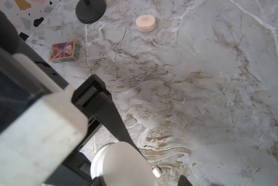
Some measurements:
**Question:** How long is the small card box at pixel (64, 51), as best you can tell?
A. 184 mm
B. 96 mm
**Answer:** B

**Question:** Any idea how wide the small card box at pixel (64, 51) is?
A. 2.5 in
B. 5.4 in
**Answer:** A

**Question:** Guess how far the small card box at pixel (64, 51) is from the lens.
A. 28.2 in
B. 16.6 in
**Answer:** B

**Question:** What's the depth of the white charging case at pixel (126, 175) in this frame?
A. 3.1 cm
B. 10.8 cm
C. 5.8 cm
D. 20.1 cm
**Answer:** B

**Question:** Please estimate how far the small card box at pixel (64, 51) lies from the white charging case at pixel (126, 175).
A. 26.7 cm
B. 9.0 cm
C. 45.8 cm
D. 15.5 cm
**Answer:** C

